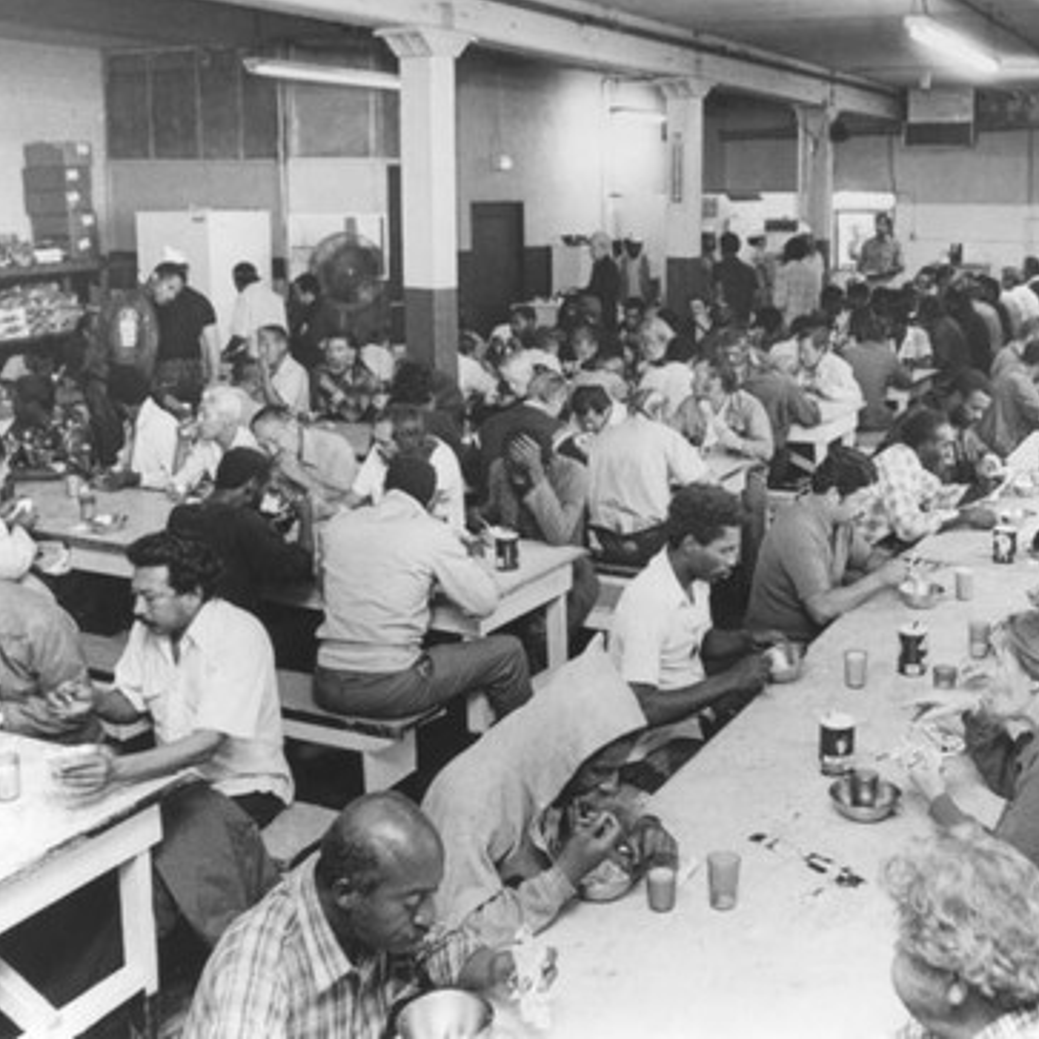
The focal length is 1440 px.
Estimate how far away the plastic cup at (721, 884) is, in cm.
346.9
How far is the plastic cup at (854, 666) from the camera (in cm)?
499.6
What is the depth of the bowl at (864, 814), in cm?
400.0
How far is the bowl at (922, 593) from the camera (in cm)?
598.0
